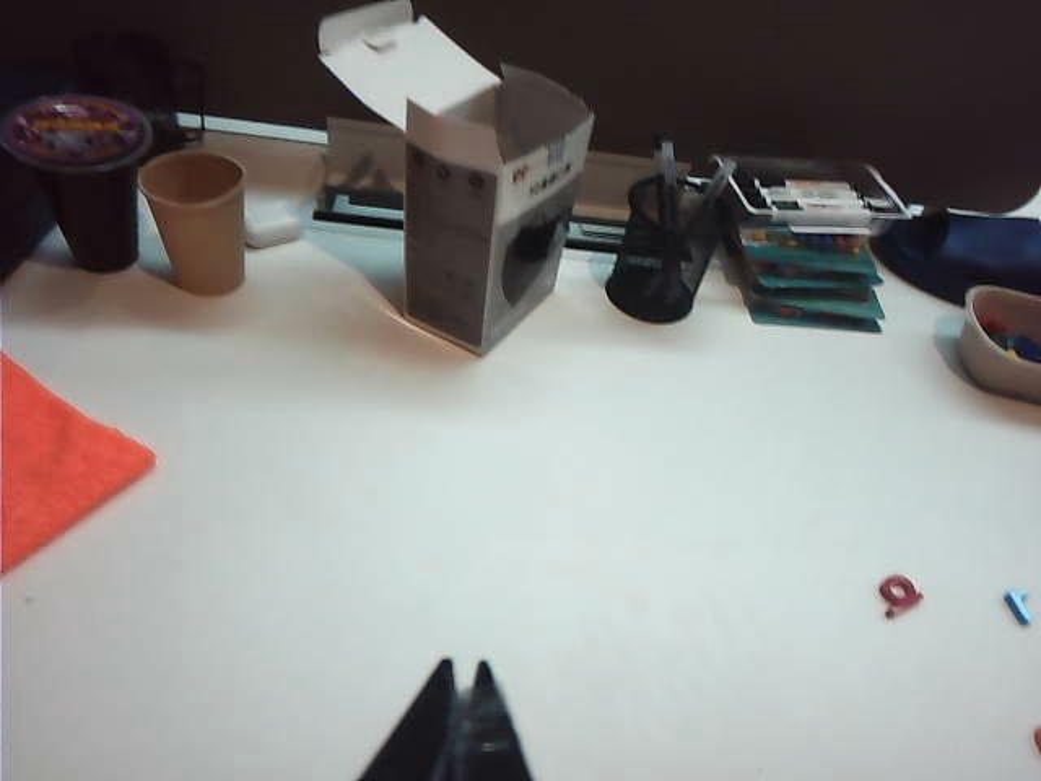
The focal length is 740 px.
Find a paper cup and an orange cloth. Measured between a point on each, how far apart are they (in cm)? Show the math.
Paper cup: pixel (197, 220), depth ≈ 54.3 cm
Orange cloth: pixel (57, 464), depth ≈ 46.5 cm
Offset in the image plane ≈ 17.9 cm
Depth offset = 54.3 − 46.5 = 7.8 cm
Total distance = √(offset in the image plane² + depth offset²) = √(17.9² + 7.8²) = 19.5 cm
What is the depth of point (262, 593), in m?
0.434
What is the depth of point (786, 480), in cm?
55.6
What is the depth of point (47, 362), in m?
0.532
